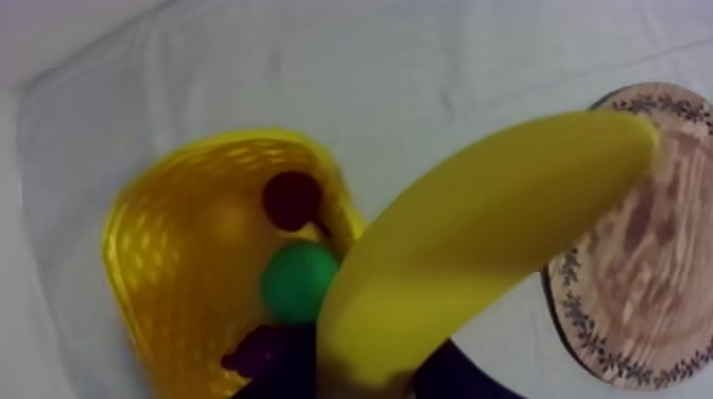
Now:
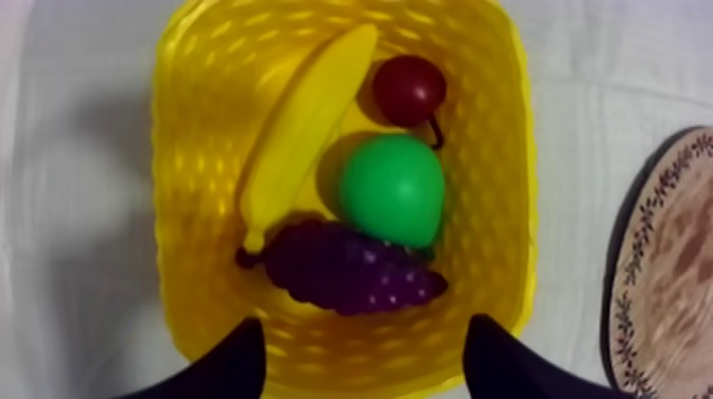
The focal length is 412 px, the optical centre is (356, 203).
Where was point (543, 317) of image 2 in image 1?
[491, 336]
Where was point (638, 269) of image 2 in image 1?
[576, 265]
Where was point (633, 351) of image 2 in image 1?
[602, 339]
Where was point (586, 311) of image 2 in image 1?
[535, 318]
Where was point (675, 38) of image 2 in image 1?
[550, 23]
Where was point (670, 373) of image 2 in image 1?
[656, 342]
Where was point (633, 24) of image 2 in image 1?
[497, 35]
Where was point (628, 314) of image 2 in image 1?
[580, 309]
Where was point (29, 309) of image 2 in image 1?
out of view
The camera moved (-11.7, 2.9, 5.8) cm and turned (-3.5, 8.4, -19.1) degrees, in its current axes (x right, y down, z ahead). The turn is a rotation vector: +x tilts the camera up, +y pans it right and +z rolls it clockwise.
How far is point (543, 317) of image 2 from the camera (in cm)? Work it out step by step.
Same point in image 1: (491, 336)
Lens distortion: too large to triangulate
Depth by eye ~ 28.3 cm
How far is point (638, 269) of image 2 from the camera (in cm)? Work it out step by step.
Same point in image 1: (576, 265)
Lens distortion: too large to triangulate
Depth by eye ~ 27.6 cm
